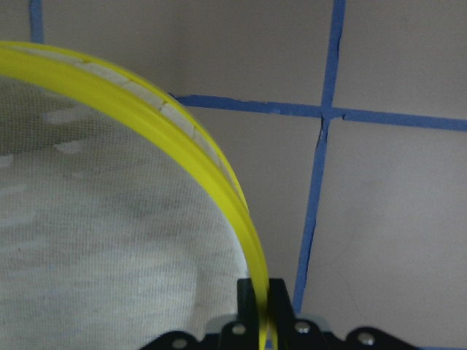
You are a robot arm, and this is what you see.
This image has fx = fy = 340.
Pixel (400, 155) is 0.0 centimetres above the work surface.
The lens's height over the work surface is 28.9 centimetres.
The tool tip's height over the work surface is 15.1 centimetres.
